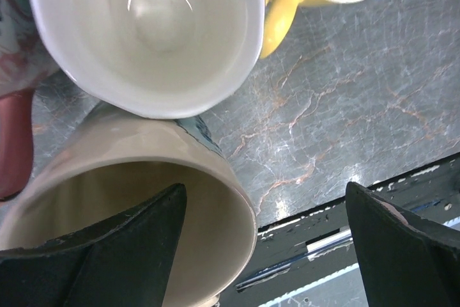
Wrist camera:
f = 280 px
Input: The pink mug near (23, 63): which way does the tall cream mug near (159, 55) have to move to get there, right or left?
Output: Left
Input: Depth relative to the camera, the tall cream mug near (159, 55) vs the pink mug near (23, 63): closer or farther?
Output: Farther
